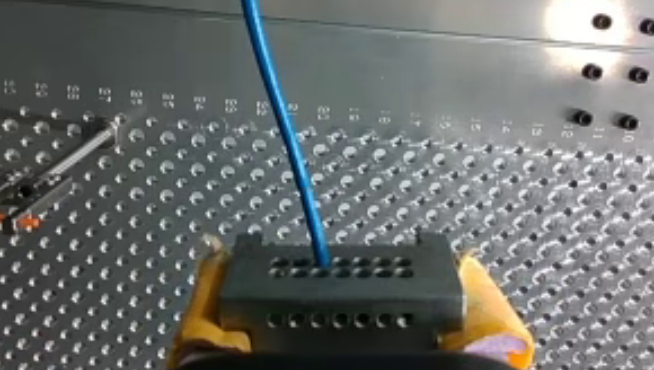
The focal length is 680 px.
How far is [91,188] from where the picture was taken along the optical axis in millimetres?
454

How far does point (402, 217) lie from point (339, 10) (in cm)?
14.4

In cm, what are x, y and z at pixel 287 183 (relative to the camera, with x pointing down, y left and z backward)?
(-0.1, 2.6, -45.4)

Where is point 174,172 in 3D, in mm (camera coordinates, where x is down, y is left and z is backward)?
(-8, 101, -451)

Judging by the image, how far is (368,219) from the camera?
18.19 inches

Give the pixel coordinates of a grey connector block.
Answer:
[341, 292]

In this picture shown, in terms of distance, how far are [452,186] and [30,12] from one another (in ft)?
0.947

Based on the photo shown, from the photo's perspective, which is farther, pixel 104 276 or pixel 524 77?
pixel 104 276

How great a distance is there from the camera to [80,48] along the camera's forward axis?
0.427m

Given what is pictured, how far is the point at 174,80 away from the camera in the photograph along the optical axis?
433mm

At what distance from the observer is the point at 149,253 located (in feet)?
1.538

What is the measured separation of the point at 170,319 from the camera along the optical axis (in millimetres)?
485

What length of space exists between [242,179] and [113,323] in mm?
145

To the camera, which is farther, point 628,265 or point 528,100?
point 628,265

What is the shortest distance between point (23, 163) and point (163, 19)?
135 millimetres

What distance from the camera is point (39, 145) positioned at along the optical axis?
0.445m

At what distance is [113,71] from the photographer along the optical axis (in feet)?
1.414

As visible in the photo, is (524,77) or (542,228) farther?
(542,228)
